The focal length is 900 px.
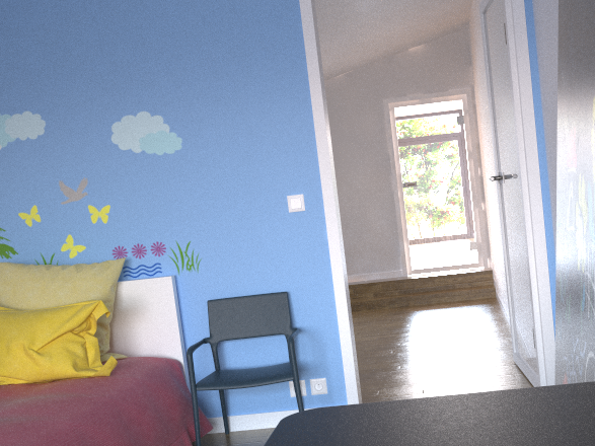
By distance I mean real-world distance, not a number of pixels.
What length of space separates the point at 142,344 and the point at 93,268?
1.44ft

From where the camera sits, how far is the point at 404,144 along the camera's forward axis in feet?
35.3

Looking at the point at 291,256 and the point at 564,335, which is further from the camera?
the point at 291,256

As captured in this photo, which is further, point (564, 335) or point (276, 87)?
point (276, 87)

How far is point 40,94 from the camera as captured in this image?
453 centimetres

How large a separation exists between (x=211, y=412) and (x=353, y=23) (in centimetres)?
461

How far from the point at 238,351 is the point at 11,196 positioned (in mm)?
1344

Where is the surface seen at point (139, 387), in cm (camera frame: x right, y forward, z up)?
(-66, 383, -70)

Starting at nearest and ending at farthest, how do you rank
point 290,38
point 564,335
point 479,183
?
point 564,335 → point 290,38 → point 479,183

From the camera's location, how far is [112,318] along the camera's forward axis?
4441 millimetres

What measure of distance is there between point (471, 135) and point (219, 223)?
6.70 metres

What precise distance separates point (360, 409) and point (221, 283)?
2.96 metres

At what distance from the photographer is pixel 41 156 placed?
4543 millimetres

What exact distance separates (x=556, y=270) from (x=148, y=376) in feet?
6.35

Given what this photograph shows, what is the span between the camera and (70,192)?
453 centimetres

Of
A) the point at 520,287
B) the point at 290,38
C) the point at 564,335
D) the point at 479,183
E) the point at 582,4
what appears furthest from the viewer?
the point at 479,183

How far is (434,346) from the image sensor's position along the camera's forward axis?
7530 mm

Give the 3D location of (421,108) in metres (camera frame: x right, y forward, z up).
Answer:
(1.47, 10.71, 1.35)

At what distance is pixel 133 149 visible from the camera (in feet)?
14.7

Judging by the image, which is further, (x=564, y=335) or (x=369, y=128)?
(x=369, y=128)

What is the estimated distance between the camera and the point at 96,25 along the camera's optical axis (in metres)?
4.46

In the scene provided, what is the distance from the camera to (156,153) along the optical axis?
4449 mm

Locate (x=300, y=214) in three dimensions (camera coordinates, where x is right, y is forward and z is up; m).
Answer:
(0.02, 4.35, 0.04)
